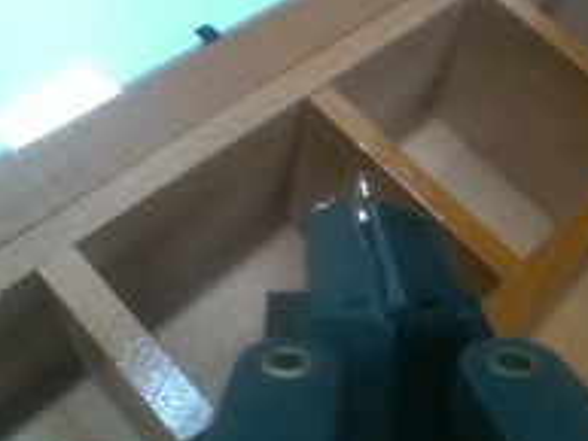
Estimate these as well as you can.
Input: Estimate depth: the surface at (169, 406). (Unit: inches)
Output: Approximately 4.1 in.
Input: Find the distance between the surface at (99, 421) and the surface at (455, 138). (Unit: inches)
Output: Approximately 5.2 in.
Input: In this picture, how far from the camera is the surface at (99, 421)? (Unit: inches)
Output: Approximately 5.8 in.
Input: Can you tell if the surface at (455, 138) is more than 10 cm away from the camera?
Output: Yes.
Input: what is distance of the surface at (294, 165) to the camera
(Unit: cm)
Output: Approximately 16.2 cm.
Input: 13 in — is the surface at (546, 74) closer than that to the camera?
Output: Yes.
